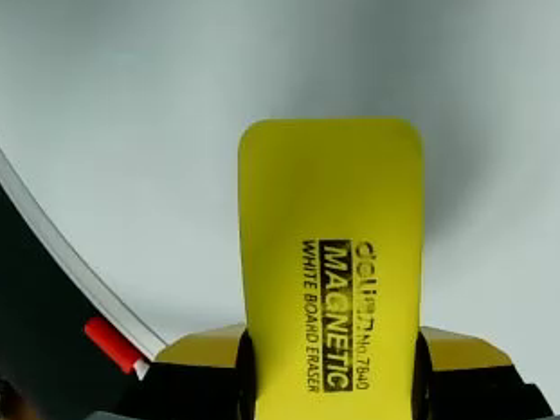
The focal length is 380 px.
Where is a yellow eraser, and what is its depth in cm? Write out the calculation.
Location: (330, 186)
Edges: (245, 292), (418, 292)
Size in pixels = 418 - 245 = 173 px
True size ≈ 4.3 cm
Distance = focal length · true size / size in pixels = 380 · 4.3 / 173 = 9.4 cm
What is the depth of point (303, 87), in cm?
17.1
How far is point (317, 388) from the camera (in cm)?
8.8
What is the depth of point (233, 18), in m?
0.172
